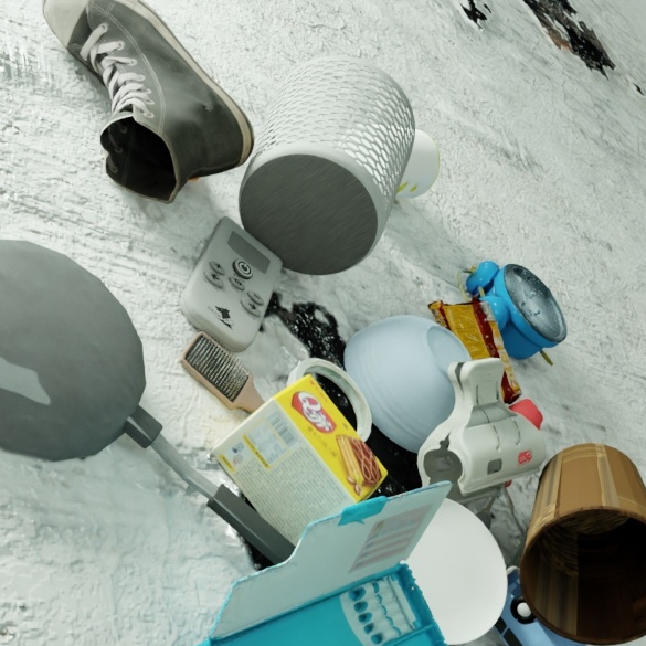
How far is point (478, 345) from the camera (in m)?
1.11
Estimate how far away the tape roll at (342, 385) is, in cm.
93.0
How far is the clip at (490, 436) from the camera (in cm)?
95.3
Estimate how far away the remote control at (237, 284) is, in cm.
92.4
